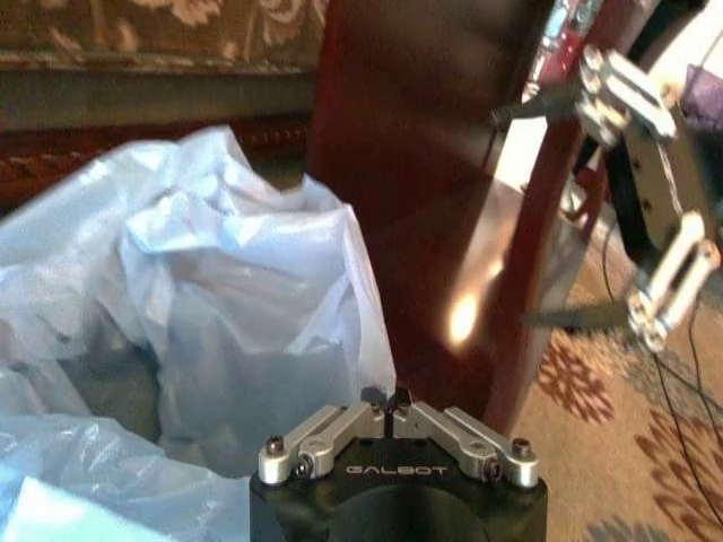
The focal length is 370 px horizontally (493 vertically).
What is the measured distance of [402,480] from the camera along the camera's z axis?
117 millimetres

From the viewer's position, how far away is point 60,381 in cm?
21.3

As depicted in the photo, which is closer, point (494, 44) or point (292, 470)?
point (292, 470)

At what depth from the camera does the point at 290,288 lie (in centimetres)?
25.7

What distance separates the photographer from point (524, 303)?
462mm

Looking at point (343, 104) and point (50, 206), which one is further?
point (343, 104)

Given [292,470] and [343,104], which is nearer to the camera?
[292,470]

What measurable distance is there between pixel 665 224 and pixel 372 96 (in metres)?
0.537

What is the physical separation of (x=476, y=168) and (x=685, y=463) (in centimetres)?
82.6

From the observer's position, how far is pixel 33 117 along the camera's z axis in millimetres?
582

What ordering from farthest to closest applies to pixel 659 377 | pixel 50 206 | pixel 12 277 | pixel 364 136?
pixel 659 377
pixel 364 136
pixel 50 206
pixel 12 277

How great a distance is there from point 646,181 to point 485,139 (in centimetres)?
110.7

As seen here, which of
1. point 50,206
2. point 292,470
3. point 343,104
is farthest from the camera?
point 343,104

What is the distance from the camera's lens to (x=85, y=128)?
25.27 inches

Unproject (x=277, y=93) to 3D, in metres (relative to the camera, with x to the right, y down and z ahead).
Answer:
(-0.230, -0.351, 0.942)

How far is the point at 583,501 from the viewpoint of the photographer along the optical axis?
64.2 centimetres

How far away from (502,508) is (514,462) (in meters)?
0.013

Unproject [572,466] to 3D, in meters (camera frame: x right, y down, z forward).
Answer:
(0.389, 0.273, 0.693)

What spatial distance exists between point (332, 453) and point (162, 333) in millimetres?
187

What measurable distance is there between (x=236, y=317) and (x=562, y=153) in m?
0.366

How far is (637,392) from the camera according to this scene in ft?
3.070

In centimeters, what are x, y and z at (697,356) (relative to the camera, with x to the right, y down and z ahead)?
(105.1, 19.4, 116.2)

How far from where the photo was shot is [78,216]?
9.22 inches
